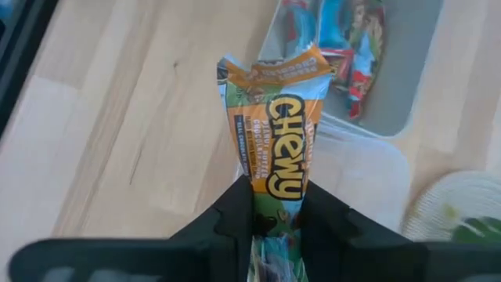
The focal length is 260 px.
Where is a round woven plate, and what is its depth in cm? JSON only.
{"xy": [463, 197], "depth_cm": 29.7}
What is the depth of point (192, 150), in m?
0.258
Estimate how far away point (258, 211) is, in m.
0.085
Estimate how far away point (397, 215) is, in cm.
29.3
